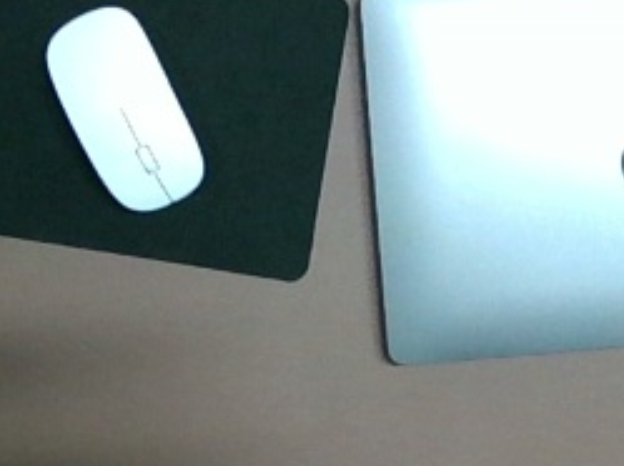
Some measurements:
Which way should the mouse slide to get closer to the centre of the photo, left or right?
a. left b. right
b
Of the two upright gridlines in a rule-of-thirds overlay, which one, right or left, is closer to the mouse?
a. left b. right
a
